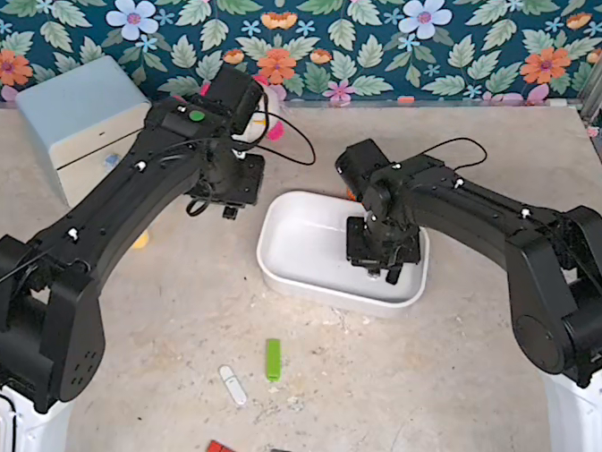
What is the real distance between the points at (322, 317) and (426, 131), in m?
0.432
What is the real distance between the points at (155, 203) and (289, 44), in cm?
63.7
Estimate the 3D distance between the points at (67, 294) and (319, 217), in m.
0.597
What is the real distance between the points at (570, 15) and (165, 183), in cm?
85.9
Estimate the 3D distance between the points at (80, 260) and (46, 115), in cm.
53.6
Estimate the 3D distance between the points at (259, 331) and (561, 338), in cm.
47.1
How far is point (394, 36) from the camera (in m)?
1.160
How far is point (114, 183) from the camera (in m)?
0.590
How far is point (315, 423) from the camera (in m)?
0.868
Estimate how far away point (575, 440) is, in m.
0.611
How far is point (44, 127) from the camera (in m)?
0.997
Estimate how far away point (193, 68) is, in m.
1.212
